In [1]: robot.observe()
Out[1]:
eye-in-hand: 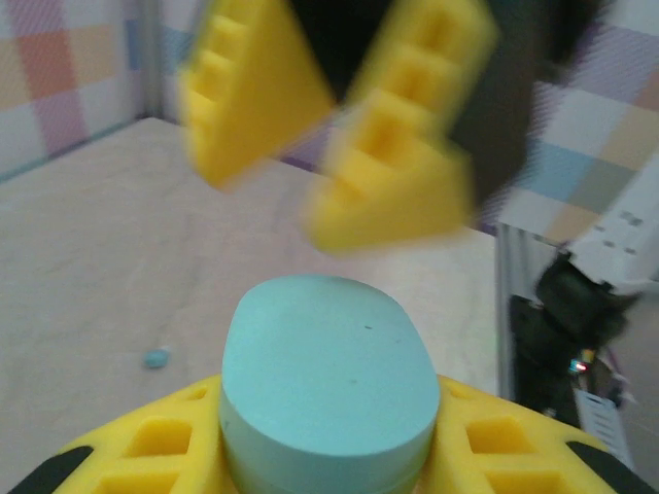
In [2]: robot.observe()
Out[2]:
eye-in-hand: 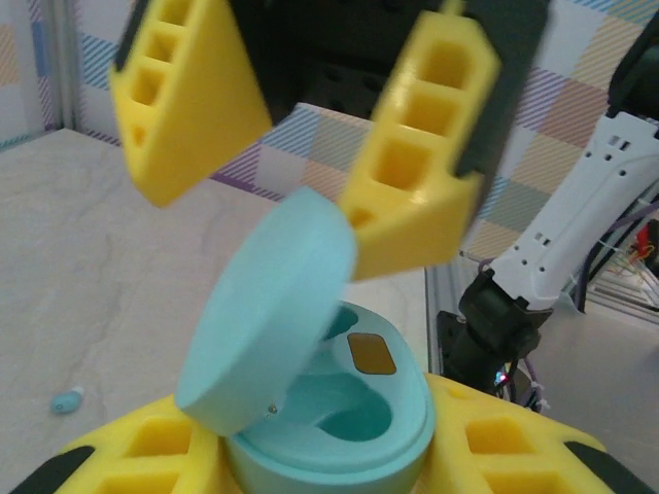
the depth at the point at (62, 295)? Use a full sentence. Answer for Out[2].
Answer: Measured from the camera, the point at (62, 295) is 44.5 cm away.
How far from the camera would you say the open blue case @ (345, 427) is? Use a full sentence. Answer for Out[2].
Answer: The open blue case @ (345, 427) appears at a camera distance of 7.0 cm.
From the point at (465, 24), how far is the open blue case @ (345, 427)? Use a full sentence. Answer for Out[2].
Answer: The open blue case @ (345, 427) lies at a distance from the point at (465, 24) of about 8.3 cm.
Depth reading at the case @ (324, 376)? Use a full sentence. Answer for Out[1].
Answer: Seen from the camera, the case @ (324, 376) lies at a depth of 6.6 cm.
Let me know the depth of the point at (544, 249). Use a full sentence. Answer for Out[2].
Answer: The point at (544, 249) sits 39.5 cm from the camera.
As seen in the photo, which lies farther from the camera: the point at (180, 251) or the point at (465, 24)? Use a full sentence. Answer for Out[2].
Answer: Between the point at (180, 251) and the point at (465, 24), the one lying at greater depth is the point at (180, 251).
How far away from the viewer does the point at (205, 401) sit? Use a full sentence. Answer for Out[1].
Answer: From the lens, the point at (205, 401) is about 7.3 cm away.
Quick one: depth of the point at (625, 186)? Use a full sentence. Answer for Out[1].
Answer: By my estimate, the point at (625, 186) is 65.6 cm from the camera.
